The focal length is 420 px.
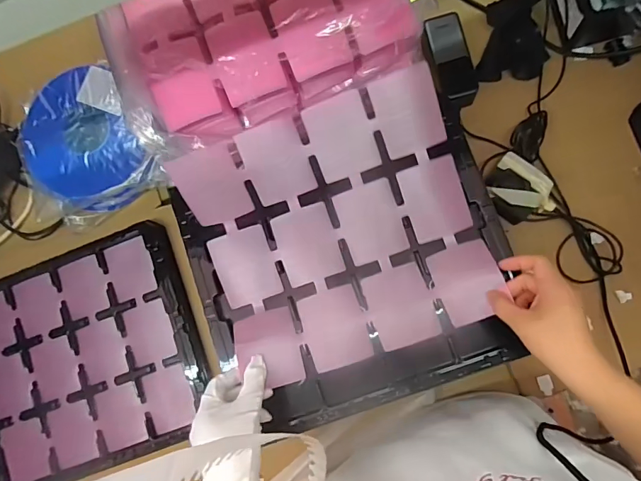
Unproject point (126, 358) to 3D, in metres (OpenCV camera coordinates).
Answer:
(-0.296, 0.180, 0.648)

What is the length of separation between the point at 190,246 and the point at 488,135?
0.450 meters

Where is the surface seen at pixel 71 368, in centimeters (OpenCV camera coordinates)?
(-37.9, 19.7, 65.3)

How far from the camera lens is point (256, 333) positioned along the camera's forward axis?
49.5 centimetres

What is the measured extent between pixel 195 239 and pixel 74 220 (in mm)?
289

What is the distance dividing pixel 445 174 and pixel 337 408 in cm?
30.1

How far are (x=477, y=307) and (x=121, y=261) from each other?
52.9cm

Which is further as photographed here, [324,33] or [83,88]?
[83,88]

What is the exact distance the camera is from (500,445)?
35.3 cm

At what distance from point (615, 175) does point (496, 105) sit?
0.199 m

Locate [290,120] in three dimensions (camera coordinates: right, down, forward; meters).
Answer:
(-0.034, -0.139, 0.491)

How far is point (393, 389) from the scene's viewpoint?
46.6 cm

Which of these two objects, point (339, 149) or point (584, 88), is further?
point (584, 88)

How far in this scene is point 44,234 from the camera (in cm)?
71.3

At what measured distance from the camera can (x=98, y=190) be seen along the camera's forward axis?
65.1 centimetres

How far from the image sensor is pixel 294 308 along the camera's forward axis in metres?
0.500

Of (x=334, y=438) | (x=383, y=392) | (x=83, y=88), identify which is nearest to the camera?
(x=383, y=392)

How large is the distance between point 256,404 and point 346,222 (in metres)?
0.228

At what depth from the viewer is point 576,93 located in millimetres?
608

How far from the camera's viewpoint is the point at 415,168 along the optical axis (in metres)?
0.485

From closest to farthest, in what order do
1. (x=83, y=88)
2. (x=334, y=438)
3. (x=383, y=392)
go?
(x=383, y=392)
(x=334, y=438)
(x=83, y=88)

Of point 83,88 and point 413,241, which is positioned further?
point 83,88

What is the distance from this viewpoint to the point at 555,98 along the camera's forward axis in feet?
2.019
